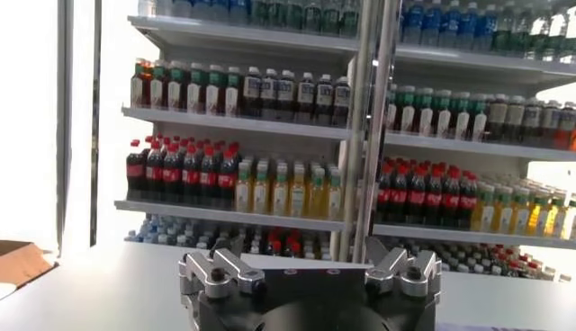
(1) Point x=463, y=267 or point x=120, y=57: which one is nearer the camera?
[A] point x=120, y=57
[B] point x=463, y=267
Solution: [B]
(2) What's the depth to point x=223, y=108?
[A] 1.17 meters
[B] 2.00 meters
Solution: [A]
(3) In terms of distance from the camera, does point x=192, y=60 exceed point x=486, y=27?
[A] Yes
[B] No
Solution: [A]
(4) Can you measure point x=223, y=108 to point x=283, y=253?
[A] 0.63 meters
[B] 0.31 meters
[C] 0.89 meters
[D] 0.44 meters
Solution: [A]
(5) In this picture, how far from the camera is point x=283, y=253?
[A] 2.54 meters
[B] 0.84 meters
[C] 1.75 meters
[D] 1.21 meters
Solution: [D]
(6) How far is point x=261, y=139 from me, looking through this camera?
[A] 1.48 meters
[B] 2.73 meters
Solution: [A]
